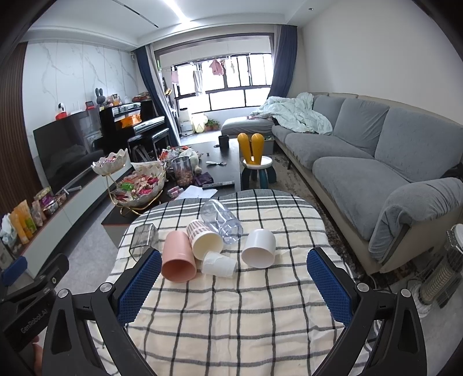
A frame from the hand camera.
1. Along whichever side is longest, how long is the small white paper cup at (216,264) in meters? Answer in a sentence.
The true length of the small white paper cup at (216,264), not its pixel size, is 0.067m.
